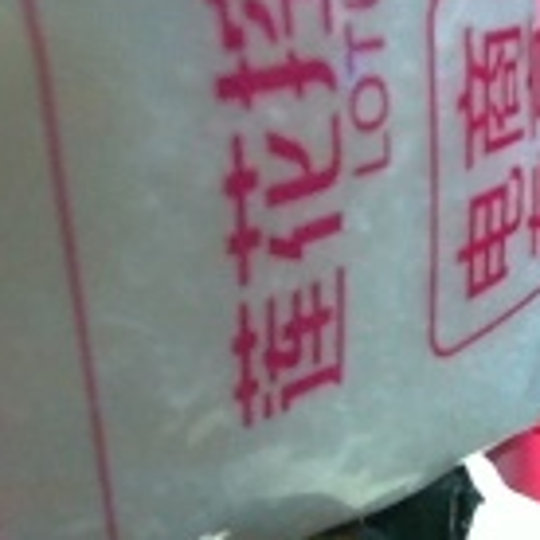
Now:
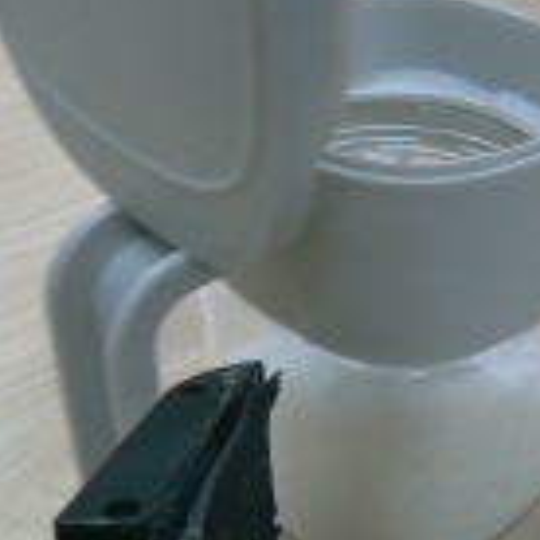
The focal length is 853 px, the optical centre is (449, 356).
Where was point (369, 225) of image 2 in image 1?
out of view
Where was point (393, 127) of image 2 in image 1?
out of view
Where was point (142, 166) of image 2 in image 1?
out of view
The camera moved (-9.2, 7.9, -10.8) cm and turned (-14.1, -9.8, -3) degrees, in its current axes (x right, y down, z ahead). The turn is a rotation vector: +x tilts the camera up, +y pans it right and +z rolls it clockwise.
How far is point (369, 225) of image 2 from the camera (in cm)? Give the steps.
Match in image 1: out of view, so can't triangulate
Depth by eye ≈ 12.6 cm
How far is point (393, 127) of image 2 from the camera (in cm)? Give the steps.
Match in image 1: out of view, so can't triangulate
Depth by eye ≈ 18.2 cm
